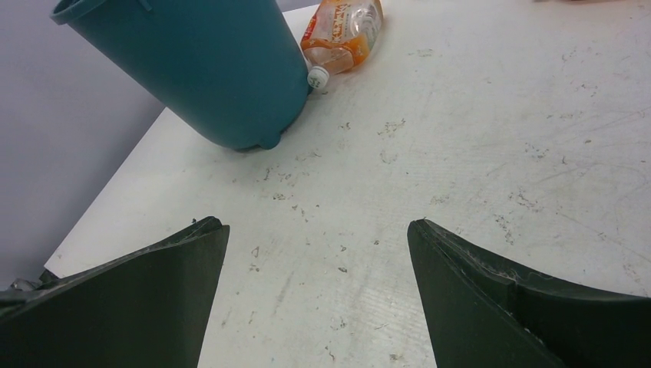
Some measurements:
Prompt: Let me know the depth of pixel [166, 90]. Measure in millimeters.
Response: Its depth is about 400 mm.

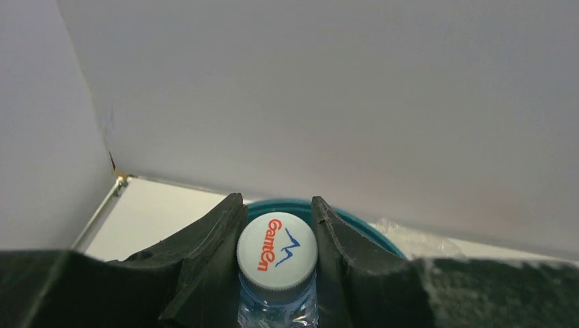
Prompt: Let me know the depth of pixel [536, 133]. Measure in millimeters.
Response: Its depth is about 470 mm.

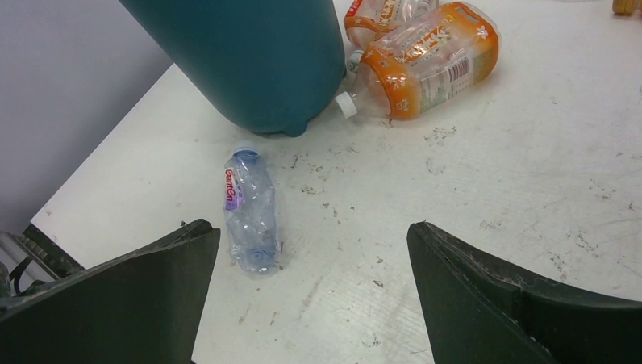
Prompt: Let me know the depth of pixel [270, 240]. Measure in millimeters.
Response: Its depth is about 387 mm.

